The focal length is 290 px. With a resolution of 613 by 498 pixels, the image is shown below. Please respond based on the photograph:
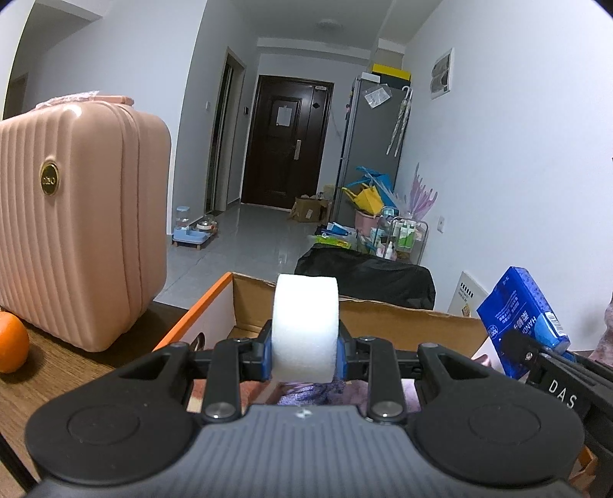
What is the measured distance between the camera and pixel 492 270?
96.8 cm

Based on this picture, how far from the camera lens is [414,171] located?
2.112m

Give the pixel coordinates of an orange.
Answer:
[11,341]

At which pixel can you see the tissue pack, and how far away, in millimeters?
(521, 314), 158 millimeters

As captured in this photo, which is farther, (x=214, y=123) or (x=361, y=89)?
(x=214, y=123)

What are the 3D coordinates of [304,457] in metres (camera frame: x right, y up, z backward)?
(0.000, -0.038, -0.045)

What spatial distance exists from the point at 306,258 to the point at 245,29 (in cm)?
349.4

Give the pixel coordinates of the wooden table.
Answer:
(57,367)

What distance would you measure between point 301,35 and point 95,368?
4437mm

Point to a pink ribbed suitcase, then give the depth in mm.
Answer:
(76, 222), 162 mm

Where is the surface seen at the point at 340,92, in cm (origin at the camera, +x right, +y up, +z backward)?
(53.7, 251.3, -385.8)

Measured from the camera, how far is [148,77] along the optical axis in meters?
1.916

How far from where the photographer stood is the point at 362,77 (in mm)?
2303

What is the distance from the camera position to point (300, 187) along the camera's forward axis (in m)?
4.447

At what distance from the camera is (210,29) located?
1971mm

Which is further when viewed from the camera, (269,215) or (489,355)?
(269,215)

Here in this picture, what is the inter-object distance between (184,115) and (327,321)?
101.91 inches

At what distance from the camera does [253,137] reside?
13.726ft

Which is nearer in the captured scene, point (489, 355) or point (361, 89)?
point (489, 355)

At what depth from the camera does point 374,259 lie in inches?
39.63

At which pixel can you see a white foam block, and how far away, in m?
[306, 325], 0.124 m

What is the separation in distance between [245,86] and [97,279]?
414.3 centimetres
